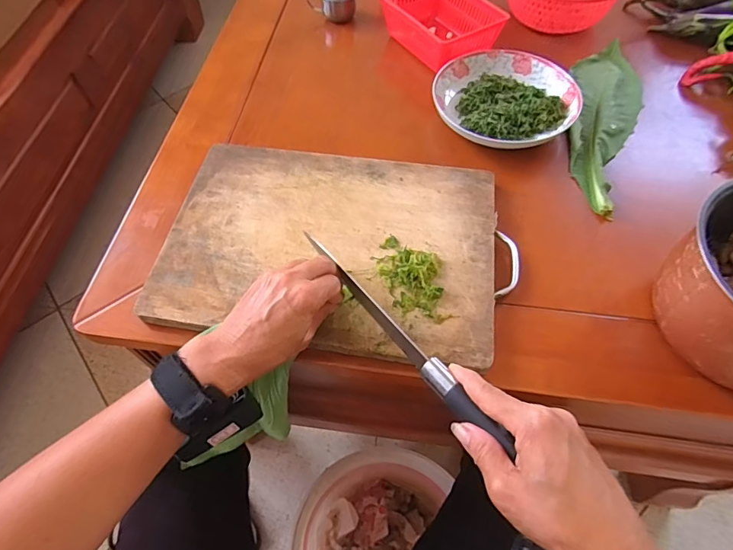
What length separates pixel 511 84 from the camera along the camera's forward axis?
23.06 inches

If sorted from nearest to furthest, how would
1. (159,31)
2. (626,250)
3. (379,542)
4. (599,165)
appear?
1. (626,250)
2. (599,165)
3. (379,542)
4. (159,31)

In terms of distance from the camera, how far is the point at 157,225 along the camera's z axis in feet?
1.620

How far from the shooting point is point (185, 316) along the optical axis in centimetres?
41.3

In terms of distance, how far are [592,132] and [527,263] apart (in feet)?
0.697

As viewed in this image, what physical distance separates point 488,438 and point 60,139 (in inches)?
43.32

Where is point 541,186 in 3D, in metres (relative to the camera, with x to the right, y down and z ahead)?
(0.200, -0.102, 0.522)

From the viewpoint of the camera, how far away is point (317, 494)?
25.27 inches

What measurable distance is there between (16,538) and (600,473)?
0.328 meters

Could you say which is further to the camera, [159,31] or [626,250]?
[159,31]

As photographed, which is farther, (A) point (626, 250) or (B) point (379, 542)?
(B) point (379, 542)

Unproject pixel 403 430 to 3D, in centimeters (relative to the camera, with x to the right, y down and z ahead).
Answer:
(5.0, 21.0, 60.4)

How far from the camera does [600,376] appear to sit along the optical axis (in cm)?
41.0

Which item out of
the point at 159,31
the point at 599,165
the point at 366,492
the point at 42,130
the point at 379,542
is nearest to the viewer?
the point at 599,165

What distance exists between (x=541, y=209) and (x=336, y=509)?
580 millimetres

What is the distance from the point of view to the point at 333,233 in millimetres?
467

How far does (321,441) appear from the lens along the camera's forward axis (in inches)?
34.53

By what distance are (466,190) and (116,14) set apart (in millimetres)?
1199

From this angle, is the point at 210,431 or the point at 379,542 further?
the point at 379,542

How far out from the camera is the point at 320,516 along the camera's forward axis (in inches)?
27.84

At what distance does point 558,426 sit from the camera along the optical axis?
263 mm

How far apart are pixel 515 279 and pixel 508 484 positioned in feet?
0.759

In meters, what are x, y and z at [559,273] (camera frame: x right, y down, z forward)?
(0.196, -0.001, 0.464)
